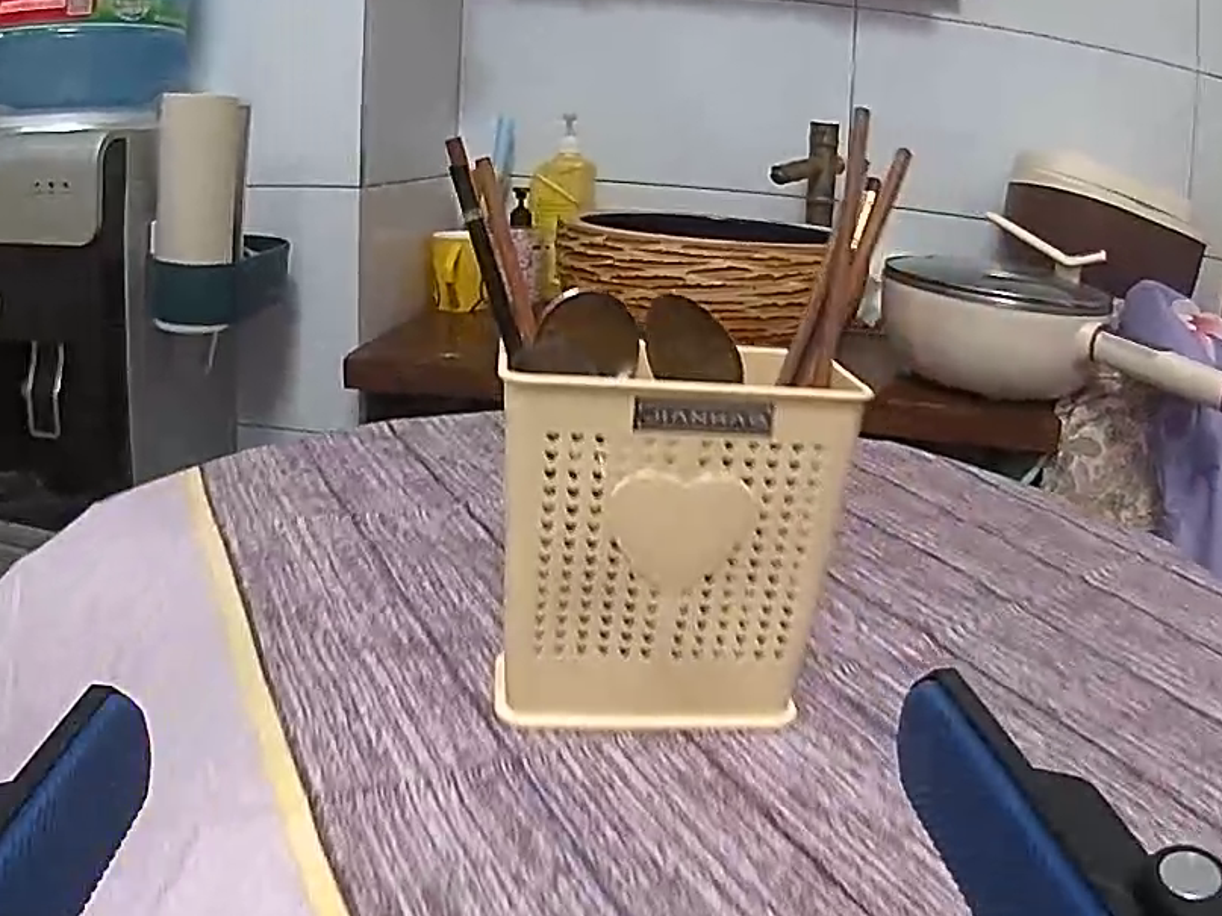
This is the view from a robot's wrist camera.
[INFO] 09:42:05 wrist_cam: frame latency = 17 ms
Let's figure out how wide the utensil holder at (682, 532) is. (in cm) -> About 13.1 cm.
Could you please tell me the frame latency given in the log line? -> The logged frame latency is 17 ms.
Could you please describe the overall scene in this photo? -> A cream perforated container filled with chopsticks and spoons stands on a round table with a purple wood-grain covering. Behind it are a basin with a textured brown outside, a bottle of yellow liquid with a pump, and a pale pot with a glass lid. Pale tiled walls form the background, and two blue gripper fingers show at the lower edges.
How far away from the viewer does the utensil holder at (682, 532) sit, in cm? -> About 35.2 cm.
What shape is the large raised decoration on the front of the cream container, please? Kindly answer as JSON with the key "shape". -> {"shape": "heart"}
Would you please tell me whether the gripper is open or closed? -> The gripper is open, with its two fingers well apart.
